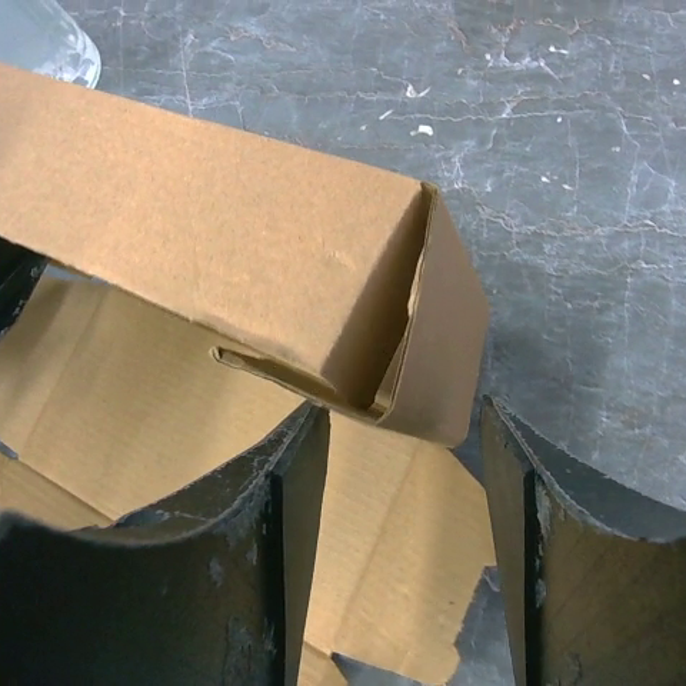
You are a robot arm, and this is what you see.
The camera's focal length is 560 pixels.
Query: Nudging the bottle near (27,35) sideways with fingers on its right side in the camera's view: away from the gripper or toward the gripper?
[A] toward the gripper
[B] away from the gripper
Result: B
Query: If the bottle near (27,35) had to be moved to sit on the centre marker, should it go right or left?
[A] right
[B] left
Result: A
